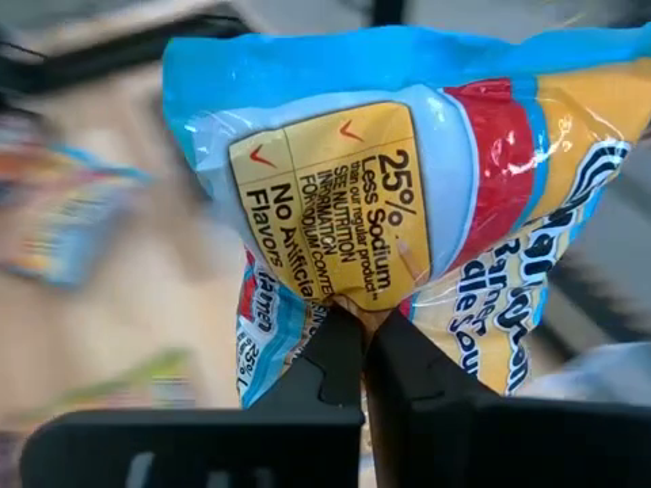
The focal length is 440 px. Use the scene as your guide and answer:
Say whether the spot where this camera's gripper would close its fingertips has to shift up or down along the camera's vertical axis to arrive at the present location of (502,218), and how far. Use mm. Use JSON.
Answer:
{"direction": "up", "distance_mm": 25}

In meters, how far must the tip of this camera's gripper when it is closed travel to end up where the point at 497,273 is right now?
0.040

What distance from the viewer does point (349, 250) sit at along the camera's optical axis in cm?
9.3

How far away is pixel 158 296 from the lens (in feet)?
1.251

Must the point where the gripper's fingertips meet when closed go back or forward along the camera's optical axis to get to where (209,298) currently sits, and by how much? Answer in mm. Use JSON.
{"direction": "forward", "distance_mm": 273}

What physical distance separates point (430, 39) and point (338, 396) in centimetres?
9.1

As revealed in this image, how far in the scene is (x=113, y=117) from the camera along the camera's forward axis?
525 millimetres

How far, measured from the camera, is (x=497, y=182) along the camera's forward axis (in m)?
0.097

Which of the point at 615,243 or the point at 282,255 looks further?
the point at 615,243

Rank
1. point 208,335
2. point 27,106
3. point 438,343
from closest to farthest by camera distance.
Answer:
point 438,343, point 208,335, point 27,106

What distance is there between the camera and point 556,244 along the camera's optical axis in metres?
0.117

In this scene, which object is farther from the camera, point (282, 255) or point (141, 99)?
point (141, 99)

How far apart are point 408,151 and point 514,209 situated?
0.031 meters

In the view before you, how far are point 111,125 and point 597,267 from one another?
55.1cm

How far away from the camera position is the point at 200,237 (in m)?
0.422

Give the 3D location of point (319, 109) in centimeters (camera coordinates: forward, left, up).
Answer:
(8.9, 0.1, 2.7)

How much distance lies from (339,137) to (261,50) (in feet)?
0.111

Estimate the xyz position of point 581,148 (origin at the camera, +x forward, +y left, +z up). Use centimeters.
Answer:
(10.4, -6.0, 2.2)

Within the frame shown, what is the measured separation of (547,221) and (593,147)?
20 mm

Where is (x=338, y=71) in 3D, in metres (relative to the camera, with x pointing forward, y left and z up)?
(0.105, -0.003, 0.041)

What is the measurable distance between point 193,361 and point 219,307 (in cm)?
5.2

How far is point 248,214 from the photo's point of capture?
0.091m

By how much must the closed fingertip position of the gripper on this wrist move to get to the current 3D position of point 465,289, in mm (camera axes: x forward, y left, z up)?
(6, -29, 8)

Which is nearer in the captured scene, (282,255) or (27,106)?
(282,255)

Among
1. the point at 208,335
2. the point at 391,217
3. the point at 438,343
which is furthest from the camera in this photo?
the point at 208,335

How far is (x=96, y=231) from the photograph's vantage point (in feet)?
1.361

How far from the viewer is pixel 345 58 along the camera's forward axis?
0.348 ft
